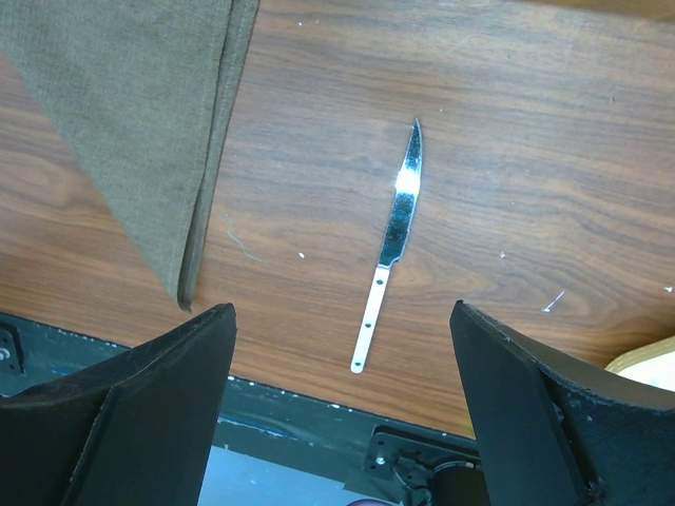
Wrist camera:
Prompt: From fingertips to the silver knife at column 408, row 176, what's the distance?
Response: roughly 188 millimeters

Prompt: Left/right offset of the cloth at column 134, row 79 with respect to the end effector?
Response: 161 millimeters left

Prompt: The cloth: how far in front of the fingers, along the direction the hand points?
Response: roughly 226 millimeters

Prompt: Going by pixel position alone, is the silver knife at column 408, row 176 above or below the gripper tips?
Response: above

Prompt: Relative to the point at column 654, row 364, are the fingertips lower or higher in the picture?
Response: higher

